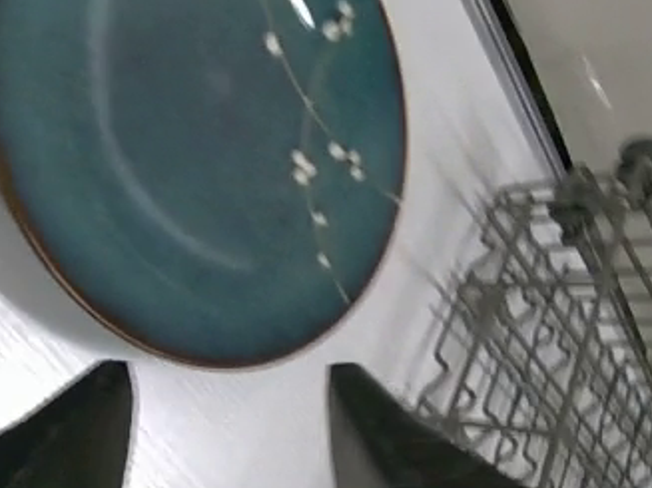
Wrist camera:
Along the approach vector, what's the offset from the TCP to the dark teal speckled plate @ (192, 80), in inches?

About 7.3 inches

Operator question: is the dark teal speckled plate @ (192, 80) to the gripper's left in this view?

Yep

